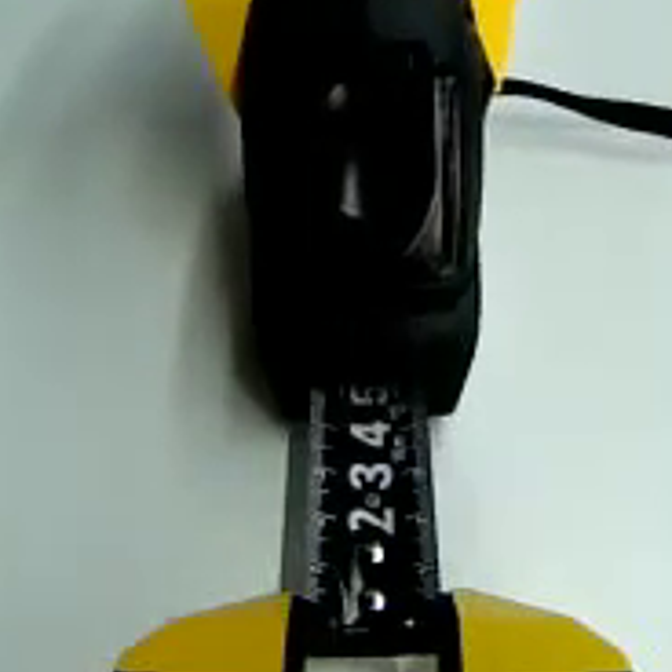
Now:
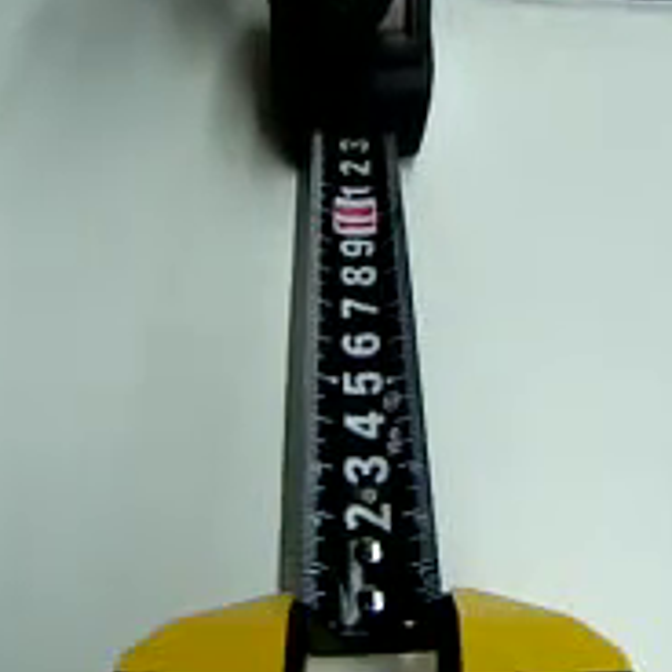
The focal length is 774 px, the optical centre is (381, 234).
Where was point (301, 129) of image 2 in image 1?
[299, 365]
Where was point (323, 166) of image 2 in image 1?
[326, 432]
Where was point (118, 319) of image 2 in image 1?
[65, 624]
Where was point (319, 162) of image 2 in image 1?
[322, 426]
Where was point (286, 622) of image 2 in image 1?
on the gripper
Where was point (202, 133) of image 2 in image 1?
[176, 339]
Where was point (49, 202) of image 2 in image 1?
out of view
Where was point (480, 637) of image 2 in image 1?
on the gripper
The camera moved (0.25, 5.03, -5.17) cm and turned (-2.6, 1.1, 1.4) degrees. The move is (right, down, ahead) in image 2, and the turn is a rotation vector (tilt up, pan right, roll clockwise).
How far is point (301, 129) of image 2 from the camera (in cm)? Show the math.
Match in image 1: (299, 365)
Lens distortion: small
Corrected for the turn = (299, 365) rotated by (2.6, -1.1, -1.4) degrees = (287, 331)
Shift in y = 331 − 129 = 202 px
Pixels from centre = 331 − 234 = 97 px
Depth = (focal length × move down − pixels from centre × move ahead) / shift = (774 × 5.03 − 97 × (-5.17)) / 202 = (3893.22 − (-501.49)) / 202 = 4394.71 / 202 = 21.8 cm
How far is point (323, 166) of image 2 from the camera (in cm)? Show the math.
Match in image 1: (326, 432)
Lens distortion: small
Corrected for the turn = (326, 432) rotated by (2.6, -1.1, -1.4) degrees = (316, 397)
Shift in y = 397 − 166 = 231 px
Pixels from centre = 397 − 234 = 163 px
Depth = (focal length × move down − pixels from centre × move ahead) / shift = (774 × 5.03 − 163 × (-5.17)) / 231 = (3893.22 − (-842.71)) / 231 = 4735.93 / 231 = 20.5 cm
